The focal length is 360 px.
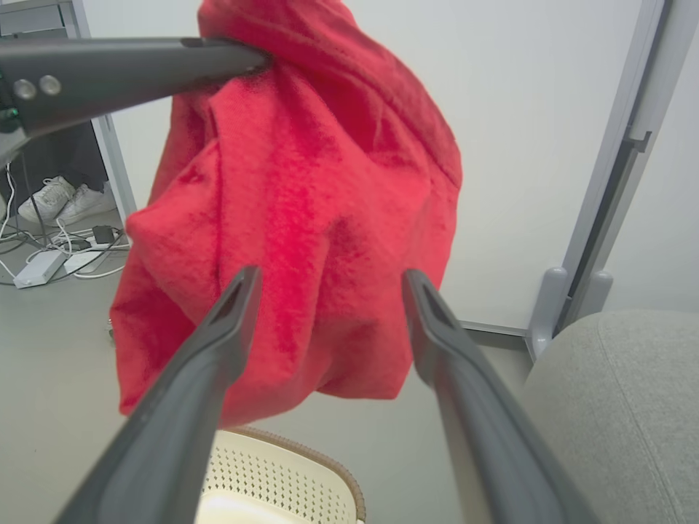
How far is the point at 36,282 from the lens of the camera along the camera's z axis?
104.3 cm

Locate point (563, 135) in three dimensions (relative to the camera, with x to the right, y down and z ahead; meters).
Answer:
(0.352, -0.208, 0.589)

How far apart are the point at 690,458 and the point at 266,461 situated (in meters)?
0.459

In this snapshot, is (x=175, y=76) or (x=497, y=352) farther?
(x=497, y=352)

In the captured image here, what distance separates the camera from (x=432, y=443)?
25.21 inches

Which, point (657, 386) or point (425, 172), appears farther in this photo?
point (657, 386)

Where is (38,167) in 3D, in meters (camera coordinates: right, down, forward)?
(-1.258, -0.386, 1.344)

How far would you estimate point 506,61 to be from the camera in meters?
0.554

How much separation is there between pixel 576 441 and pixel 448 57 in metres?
0.552

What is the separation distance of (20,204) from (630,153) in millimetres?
1884

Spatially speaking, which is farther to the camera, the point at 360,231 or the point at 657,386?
the point at 657,386

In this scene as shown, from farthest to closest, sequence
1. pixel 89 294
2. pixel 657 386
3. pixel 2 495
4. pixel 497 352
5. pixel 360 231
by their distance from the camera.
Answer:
pixel 89 294, pixel 497 352, pixel 2 495, pixel 657 386, pixel 360 231

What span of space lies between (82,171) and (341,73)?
183.1cm

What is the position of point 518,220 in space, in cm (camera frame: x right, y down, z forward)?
(31.4, -7.9, 67.5)

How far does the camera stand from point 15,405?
0.676 m

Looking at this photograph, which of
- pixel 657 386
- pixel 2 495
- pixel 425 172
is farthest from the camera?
pixel 2 495

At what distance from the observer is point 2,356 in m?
0.791

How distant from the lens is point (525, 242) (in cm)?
69.4

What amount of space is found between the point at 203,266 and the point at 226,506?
58.0 centimetres

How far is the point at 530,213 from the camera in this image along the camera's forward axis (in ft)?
2.179

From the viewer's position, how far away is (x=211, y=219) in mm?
107

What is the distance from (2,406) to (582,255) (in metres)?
1.203

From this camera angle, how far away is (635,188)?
0.604m
